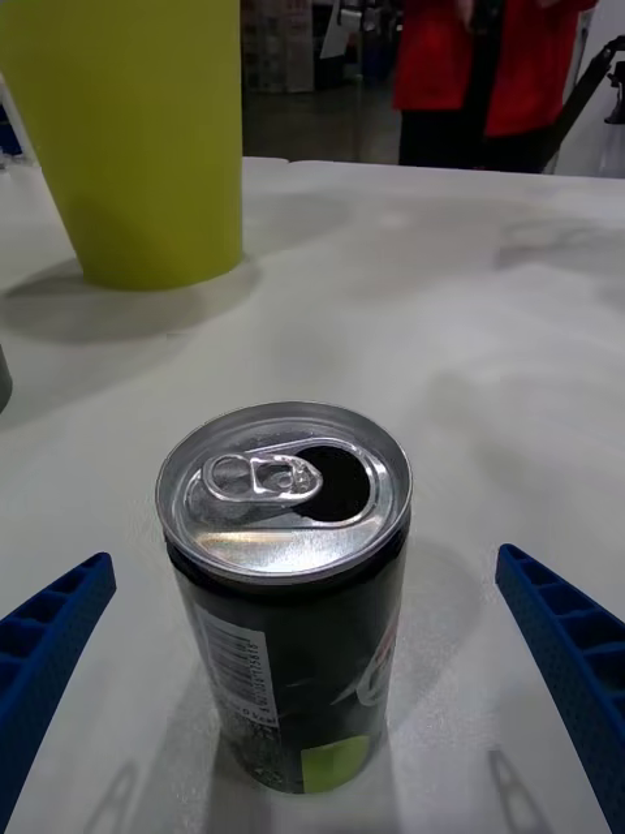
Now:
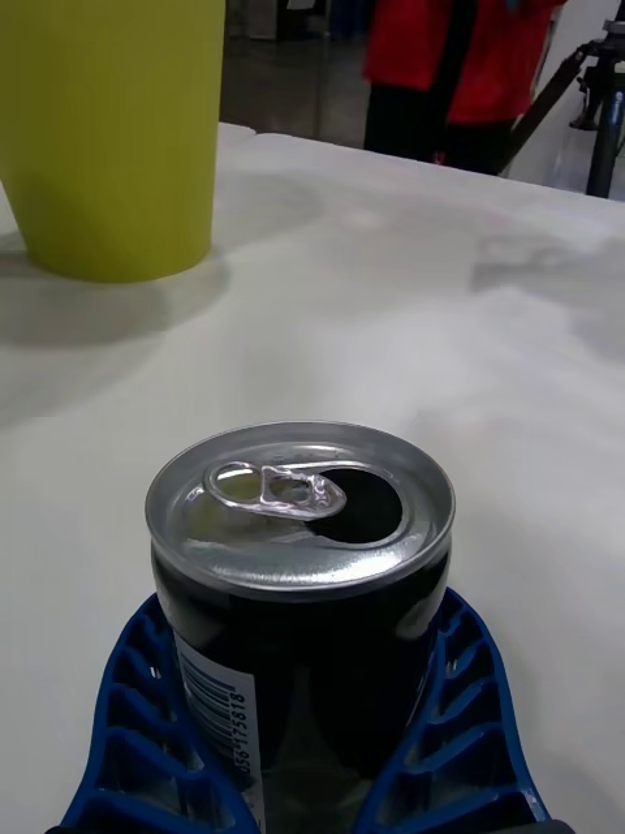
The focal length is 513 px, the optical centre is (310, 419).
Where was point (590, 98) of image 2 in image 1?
[622, 92]
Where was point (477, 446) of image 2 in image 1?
[493, 397]
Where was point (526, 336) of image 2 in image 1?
[549, 304]
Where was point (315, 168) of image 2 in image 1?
[344, 185]
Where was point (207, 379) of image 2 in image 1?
[236, 359]
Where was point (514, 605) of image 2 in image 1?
[526, 527]
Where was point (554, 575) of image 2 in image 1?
[568, 501]
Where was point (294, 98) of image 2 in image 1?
[334, 140]
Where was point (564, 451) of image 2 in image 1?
[584, 397]
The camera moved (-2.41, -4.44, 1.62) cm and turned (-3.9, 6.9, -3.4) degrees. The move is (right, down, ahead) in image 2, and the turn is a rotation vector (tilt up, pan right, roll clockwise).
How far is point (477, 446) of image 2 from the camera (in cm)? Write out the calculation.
In image 1: (493, 397)
Lens distortion: small
With the camera's turn undone = (493, 397) rotated by (3.9, -6.9, 3.4) degrees = (429, 372)
Disparity in y = 372 - 446 = -74 px
Pixels from centre = 372 - 419 = -47 px
Depth = (focal length · move down - pixels from centre · move ahead) / disparity = (513 · (-4.44) - (-47) · 1.62) / (-74) = (-2277.72 - (-76.14)) / (-74) = -2201.58 / (-74) = 29.8 cm
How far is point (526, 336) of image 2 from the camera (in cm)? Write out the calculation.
In image 1: (549, 304)
Lens distortion: small
With the camera's turn undone = (549, 304) rotated by (3.9, -6.9, 3.4) degrees = (488, 285)
Disparity in y = 285 - 336 = -51 px
Pixels from centre = 285 - 419 = -134 px
Depth = (focal length · move down - pixels from centre · move ahead) / disparity = (513 · (-4.44) - (-134) · 1.62) / (-51) = (-2277.72 - (-217.08)) / (-51) = -2060.64 / (-51) = 40.4 cm
